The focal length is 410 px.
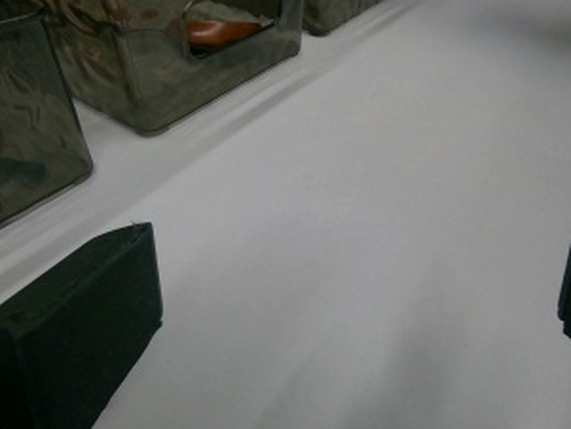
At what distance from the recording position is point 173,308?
6.41 inches

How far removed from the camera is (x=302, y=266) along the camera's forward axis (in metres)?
0.177

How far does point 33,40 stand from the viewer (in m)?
0.166

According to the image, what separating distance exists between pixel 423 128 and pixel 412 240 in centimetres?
9.6

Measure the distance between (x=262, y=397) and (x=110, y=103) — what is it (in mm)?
180

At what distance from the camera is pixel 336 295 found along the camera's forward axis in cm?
16.7

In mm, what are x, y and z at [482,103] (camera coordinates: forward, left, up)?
(275, -138, 78)

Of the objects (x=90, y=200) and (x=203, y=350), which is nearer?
(x=203, y=350)

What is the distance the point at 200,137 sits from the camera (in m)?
0.238

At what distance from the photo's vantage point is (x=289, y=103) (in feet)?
0.873

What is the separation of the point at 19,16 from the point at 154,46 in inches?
2.14

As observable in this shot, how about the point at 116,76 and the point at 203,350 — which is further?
the point at 116,76

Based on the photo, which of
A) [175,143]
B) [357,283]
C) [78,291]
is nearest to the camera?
[78,291]

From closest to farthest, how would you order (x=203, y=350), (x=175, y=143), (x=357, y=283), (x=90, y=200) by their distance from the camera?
1. (x=203, y=350)
2. (x=357, y=283)
3. (x=90, y=200)
4. (x=175, y=143)

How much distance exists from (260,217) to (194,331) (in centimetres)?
6.2

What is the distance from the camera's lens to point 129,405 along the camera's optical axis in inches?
5.43

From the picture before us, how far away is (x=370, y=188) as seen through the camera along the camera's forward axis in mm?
212

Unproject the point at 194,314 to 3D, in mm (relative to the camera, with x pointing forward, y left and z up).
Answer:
(161, 34, -38)

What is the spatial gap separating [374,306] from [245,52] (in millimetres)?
182

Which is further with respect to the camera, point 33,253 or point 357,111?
point 357,111

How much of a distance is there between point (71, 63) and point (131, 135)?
52 millimetres

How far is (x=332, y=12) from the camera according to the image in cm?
33.4

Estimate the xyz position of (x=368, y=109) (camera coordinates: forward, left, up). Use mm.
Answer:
(265, -55, 69)
